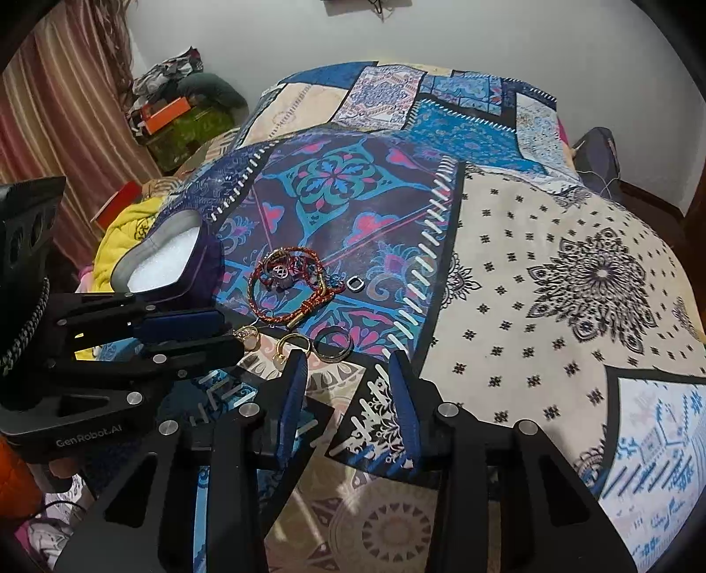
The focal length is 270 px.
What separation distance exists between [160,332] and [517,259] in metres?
0.231

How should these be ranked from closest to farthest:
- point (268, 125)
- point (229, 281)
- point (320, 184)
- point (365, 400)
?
point (365, 400) → point (229, 281) → point (320, 184) → point (268, 125)

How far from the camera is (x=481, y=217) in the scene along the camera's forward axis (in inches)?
6.86

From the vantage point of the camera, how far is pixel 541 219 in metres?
0.162

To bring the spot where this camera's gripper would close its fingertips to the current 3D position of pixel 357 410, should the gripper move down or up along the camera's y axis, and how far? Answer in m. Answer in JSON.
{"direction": "down", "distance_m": 0.023}

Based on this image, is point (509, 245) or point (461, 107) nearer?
point (509, 245)

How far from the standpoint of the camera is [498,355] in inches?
4.80

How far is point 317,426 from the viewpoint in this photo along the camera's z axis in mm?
120

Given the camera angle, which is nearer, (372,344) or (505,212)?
(372,344)

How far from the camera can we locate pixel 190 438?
0.211ft

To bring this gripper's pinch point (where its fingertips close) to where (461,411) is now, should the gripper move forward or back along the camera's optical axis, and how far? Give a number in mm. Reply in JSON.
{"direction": "back", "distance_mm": 54}

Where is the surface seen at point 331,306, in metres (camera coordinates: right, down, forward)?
(-0.008, 0.010, 0.170)

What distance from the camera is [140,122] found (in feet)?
3.666

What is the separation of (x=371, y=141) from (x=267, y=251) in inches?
6.22

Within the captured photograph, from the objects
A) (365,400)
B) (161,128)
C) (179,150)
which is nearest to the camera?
(365,400)

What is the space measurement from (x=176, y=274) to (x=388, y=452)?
0.182 m

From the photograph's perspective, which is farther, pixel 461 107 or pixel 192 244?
pixel 461 107

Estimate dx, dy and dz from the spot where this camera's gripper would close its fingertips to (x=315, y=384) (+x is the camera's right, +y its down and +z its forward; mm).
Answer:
(-16, 11, 6)

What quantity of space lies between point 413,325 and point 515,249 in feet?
0.300

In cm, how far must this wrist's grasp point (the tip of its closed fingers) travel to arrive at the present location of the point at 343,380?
1.2

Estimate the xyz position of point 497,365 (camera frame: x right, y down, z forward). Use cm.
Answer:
(7.6, 3.7, 11.7)

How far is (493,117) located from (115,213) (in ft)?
4.704

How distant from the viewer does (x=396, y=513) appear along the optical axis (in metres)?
0.087

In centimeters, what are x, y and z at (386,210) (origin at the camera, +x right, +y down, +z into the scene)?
(3.2, -6.0, 19.4)

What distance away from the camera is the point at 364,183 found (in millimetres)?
209

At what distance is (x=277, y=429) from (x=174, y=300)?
0.130 meters

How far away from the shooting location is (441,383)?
129 mm
